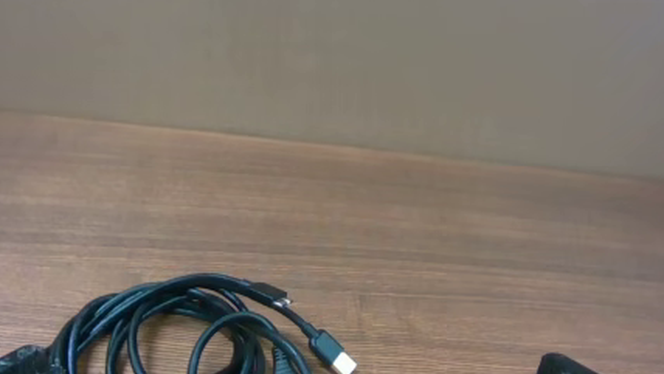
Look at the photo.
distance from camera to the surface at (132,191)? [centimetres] 45.9 cm
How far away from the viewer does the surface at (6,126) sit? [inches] 21.0 in
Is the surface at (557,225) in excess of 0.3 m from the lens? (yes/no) Yes
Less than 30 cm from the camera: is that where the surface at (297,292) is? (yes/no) No
